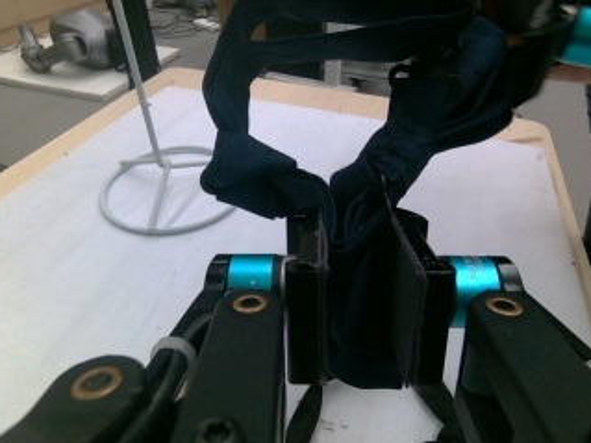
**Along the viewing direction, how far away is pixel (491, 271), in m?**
0.080 metres

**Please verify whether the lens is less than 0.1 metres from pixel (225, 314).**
yep

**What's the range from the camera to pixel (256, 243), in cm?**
33.6 centimetres

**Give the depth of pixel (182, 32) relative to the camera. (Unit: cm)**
264.4 centimetres

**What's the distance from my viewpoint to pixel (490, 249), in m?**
0.334 metres

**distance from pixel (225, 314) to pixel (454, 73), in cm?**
7.8 centimetres

